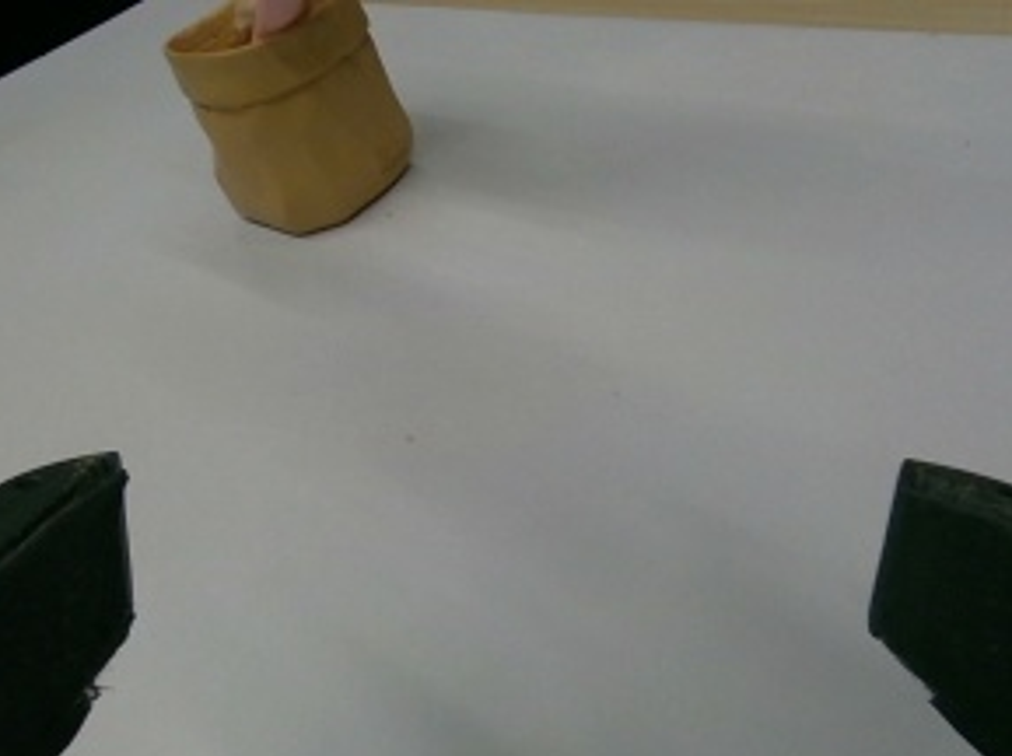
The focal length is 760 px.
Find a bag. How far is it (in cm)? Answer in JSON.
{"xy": [295, 120], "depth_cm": 28.0}
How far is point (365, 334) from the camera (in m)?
0.261
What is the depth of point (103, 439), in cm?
25.5
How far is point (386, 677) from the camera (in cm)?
17.5
